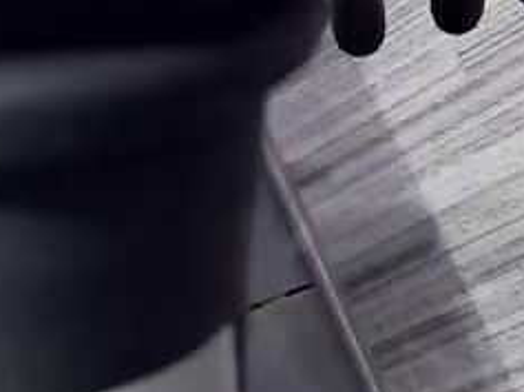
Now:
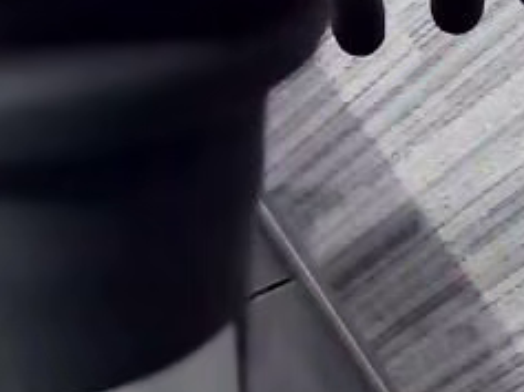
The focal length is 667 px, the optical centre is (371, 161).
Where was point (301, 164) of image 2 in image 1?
[326, 164]
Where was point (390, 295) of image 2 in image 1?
[392, 309]
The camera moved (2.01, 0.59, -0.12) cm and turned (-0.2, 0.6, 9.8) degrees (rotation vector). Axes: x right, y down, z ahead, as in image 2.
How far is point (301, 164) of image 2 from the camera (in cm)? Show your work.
Match in image 1: (326, 164)
Lens distortion: small
Corrected for the turn = (326, 164) rotated by (0.2, -0.6, -9.8) degrees = (320, 170)
Parallax in x = 320 - 301 = 19 px
Pixels from centre = 320 - 371 = -51 px
Depth = (focal length * move right - pixels from centre * move ahead) / parallax = (667 * 2.01 - (-51) * (-0.12)) / 19 = (1340.67 - 6.12) / 19 = 1334.55 / 19 = 70.2 cm
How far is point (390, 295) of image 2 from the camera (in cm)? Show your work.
Match in image 1: (392, 309)
Lens distortion: small
Corrected for the turn = (392, 309) rotated by (0.2, -0.6, -9.8) degrees = (410, 301)
Parallax in x = 410 - 390 = 20 px
Pixels from centre = 410 - 371 = 39 px
Depth = (focal length * move right - pixels from centre * move ahead) / parallax = (667 * 2.01 - 39 * (-0.12)) / 20 = (1340.67 - (-4.68)) / 20 = 1345.35 / 20 = 67.3 cm
